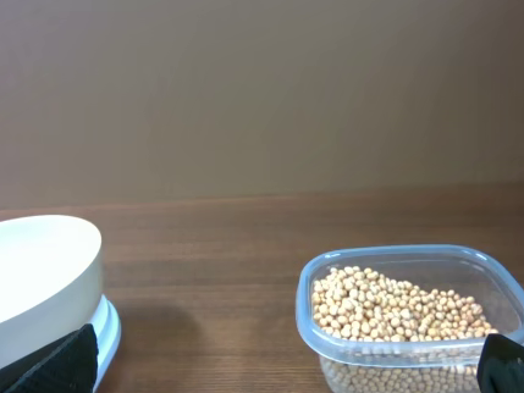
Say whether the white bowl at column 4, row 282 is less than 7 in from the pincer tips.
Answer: No.
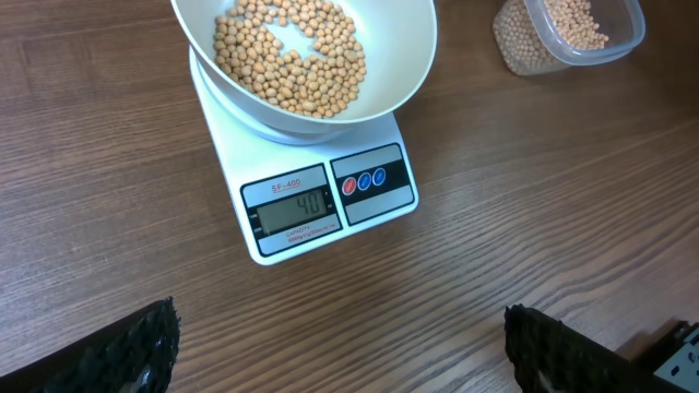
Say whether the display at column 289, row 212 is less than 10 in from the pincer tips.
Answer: Yes.
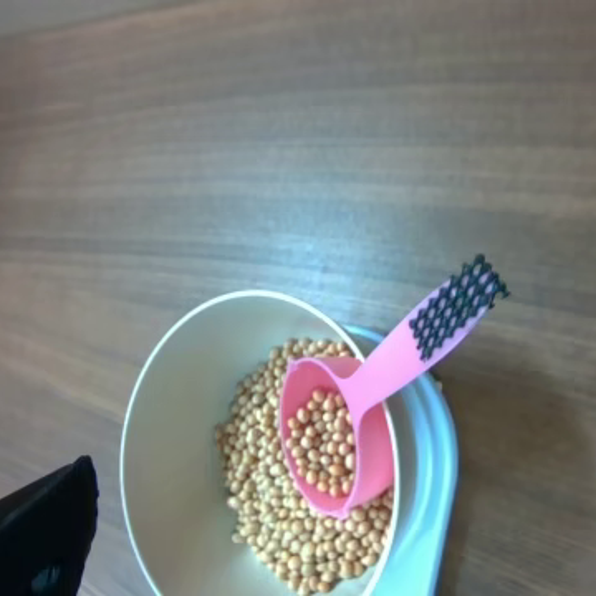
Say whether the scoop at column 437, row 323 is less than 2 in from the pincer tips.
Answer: No.
